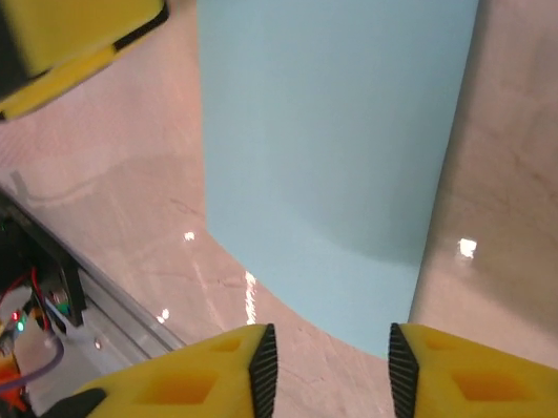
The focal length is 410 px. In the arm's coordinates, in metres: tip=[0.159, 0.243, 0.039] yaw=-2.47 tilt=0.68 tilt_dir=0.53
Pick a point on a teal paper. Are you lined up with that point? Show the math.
Teal paper: at (336, 37)
Spot straight below the gripper: (406, 277)
Gap right in the picture ≈ -0.024 m
Gap up in the picture ≈ 0.065 m
Picture right, in the arm's axes = (cos(yaw), sin(yaw)) = (cos(-2.47), sin(-2.47)) = (-0.783, -0.622)
Picture up, in the arm's axes = (-sin(yaw), cos(yaw)) = (0.622, -0.783)
Move = gap right * picture right + gap up * picture up = -0.024 * (-0.783, -0.622) + 0.065 * (0.622, -0.783) = (0.059, -0.036) m
Target = tip + move = (0.159, 0.243) + (0.059, -0.036) = (0.218, 0.207) m
Length of the move = sqrt(0.059^2 + (-0.036)^2) = 0.069 m
Lined up (within 0.02 m)? 0.069 >= 0.02, so no
